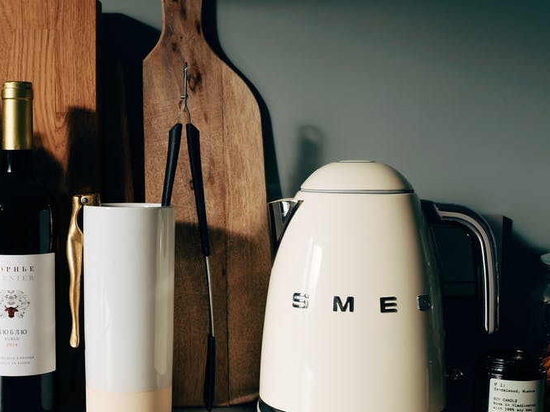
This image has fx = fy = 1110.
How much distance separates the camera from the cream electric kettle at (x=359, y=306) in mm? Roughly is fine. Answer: approximately 924 millimeters
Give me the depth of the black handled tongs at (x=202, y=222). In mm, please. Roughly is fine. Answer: approximately 1026 millimeters
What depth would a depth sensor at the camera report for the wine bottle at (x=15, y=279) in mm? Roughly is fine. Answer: approximately 960 millimeters
